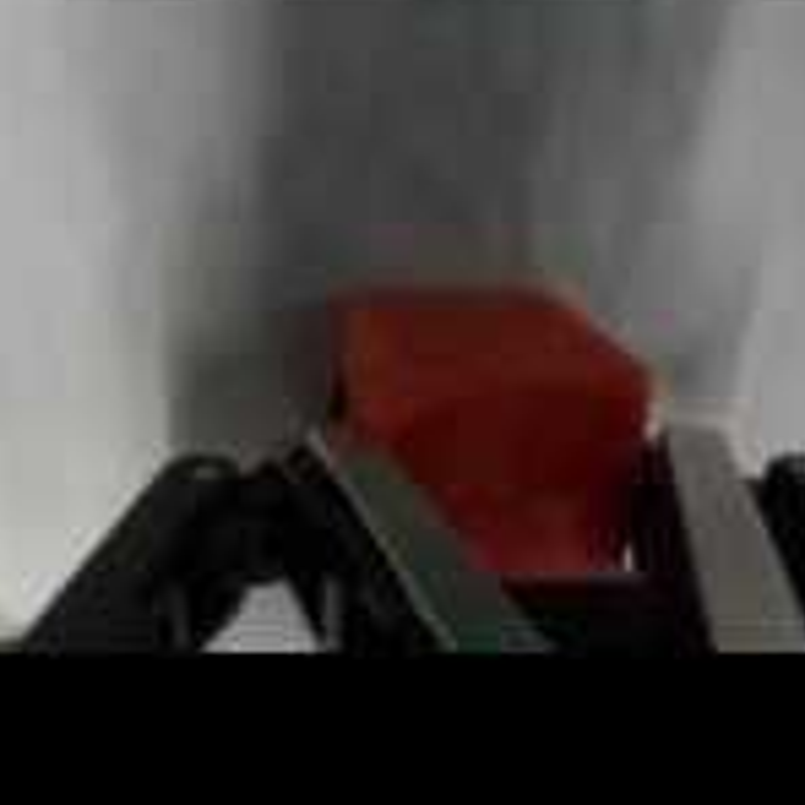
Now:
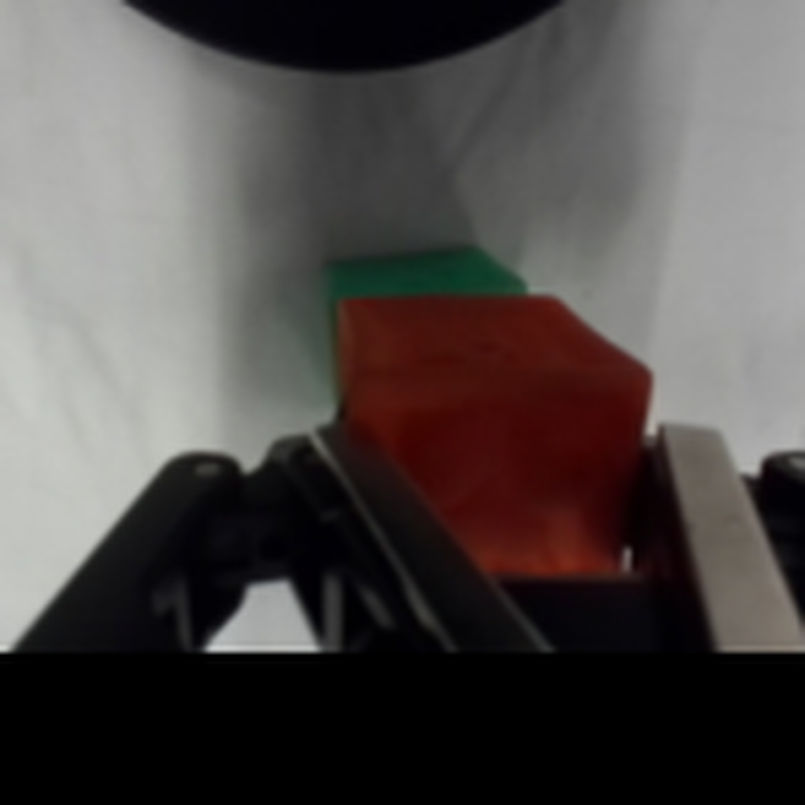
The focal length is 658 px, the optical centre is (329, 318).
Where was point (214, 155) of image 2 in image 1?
out of view
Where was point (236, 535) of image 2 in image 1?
on the gripper
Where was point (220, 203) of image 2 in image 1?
out of view
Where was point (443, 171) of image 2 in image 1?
out of view
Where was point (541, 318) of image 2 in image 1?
on the gripper
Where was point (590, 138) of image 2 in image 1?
out of view
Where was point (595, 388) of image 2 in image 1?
on the gripper
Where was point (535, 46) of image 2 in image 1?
out of view
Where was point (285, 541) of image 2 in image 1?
on the gripper
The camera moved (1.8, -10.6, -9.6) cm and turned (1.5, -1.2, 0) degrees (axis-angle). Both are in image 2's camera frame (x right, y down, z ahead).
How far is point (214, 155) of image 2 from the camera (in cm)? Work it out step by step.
Same point in image 1: out of view, so can't triangulate
Depth ≈ 21.3 cm
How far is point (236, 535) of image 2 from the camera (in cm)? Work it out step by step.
Same point in image 1: it moves with the camera, so can't triangulate
Depth ≈ 10.5 cm
